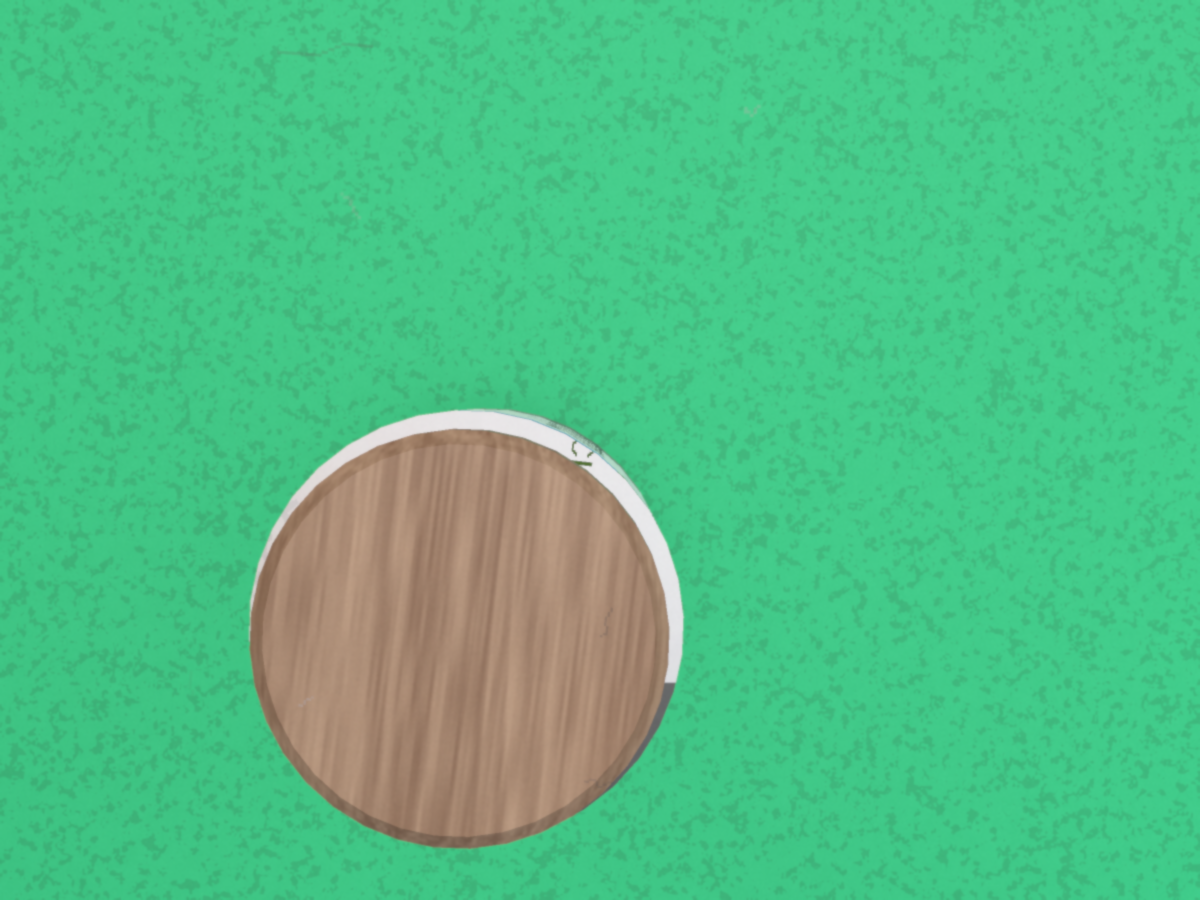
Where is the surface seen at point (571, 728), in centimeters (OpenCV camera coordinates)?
(-0.4, 3.8, 34.4)

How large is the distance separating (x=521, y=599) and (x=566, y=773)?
0.081 ft

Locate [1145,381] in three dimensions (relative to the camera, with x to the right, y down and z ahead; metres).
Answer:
(0.099, -0.012, 0.456)

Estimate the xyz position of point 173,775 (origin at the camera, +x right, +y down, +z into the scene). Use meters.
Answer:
(-0.078, 0.059, 0.457)

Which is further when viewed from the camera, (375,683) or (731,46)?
(731,46)

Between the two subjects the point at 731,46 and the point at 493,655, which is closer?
the point at 493,655

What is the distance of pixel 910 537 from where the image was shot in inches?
17.97

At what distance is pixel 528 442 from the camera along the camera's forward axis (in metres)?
0.345

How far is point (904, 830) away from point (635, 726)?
0.128 m

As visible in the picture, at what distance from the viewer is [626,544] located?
1.126 feet

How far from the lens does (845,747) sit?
0.457 meters

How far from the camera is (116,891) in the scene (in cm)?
45.7

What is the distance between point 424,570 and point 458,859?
0.128 meters

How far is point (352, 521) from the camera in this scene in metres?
0.343

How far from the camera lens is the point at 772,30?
454 mm

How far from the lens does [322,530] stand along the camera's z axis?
343 millimetres

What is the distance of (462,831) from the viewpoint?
0.344 metres

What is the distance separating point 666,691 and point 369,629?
4.7cm

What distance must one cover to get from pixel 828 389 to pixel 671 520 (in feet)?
0.122

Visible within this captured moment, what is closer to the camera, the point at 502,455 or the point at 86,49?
the point at 502,455

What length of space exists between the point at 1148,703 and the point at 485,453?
169mm
